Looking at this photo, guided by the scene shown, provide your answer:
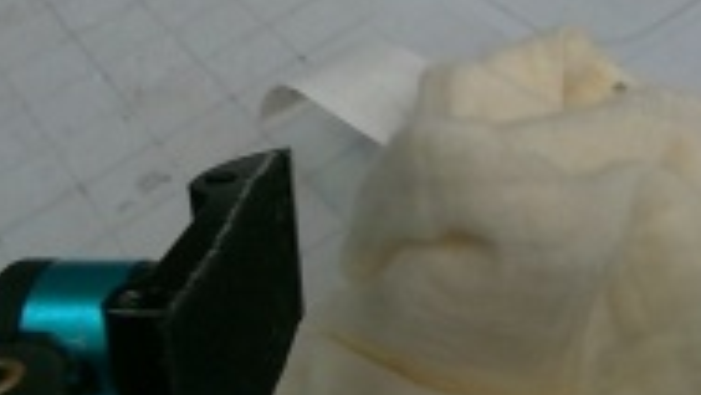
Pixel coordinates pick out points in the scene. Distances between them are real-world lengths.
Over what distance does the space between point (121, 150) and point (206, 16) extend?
55 mm

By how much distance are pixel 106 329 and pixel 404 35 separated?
184 millimetres

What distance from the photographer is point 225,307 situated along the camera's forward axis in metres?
0.080

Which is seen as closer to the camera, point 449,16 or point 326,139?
point 326,139

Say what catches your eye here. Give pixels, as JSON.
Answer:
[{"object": "cloth", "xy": [564, 359]}, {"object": "white tag", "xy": [344, 95]}]

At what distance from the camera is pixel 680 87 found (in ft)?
0.701

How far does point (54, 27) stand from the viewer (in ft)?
0.878

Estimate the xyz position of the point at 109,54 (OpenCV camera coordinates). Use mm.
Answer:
(-72, -44, 256)

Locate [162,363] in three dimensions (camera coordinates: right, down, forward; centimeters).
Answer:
(-1.5, 1.3, 6.8)

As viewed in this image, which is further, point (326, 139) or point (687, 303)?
point (326, 139)

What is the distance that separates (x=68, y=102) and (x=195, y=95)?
0.038 m

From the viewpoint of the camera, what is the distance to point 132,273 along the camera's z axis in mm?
79

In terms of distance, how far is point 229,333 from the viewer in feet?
0.261

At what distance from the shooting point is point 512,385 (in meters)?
0.115

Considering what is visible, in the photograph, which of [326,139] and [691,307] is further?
[326,139]

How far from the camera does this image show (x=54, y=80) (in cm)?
25.3

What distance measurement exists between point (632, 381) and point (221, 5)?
190mm

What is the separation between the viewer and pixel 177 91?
0.242 meters
